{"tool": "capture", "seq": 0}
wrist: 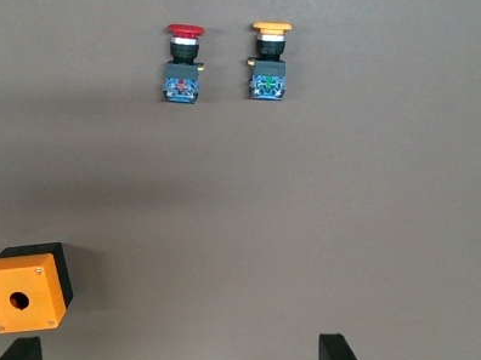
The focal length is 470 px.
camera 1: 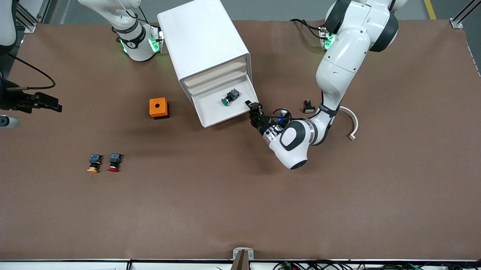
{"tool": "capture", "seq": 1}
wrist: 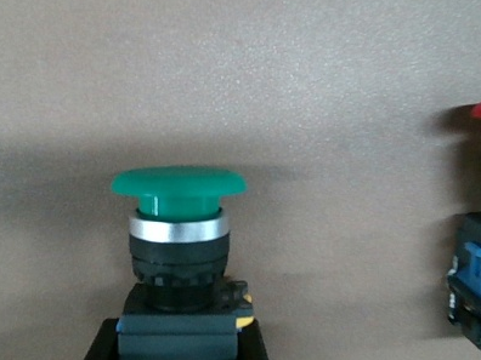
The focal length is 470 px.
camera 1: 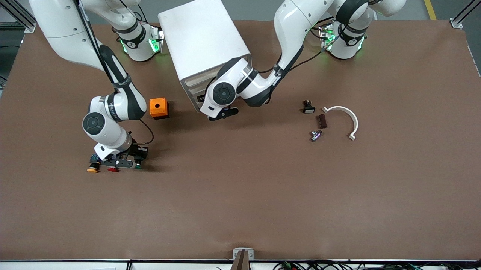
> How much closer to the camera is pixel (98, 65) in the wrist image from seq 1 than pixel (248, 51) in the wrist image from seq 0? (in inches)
13.7 inches
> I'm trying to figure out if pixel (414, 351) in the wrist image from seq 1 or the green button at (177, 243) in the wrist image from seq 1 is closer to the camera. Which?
The green button at (177, 243) in the wrist image from seq 1
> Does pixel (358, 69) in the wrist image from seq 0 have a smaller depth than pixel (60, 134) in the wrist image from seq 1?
No
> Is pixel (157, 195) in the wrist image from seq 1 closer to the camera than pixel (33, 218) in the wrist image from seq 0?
Yes
